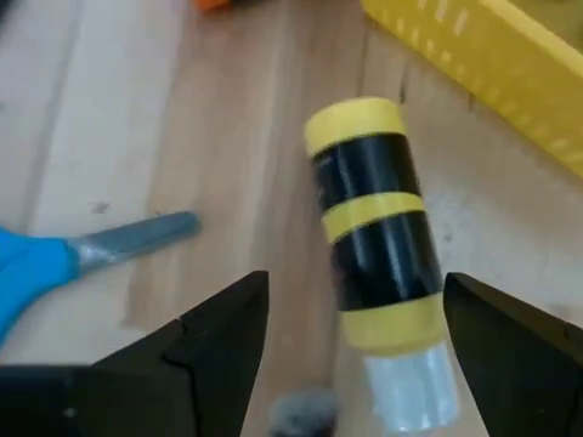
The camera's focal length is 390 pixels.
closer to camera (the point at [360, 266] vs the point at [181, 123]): The point at [360, 266]
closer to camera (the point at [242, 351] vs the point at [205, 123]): The point at [242, 351]
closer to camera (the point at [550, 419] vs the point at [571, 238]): The point at [550, 419]
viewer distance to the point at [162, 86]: 163mm
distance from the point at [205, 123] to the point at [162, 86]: 24mm
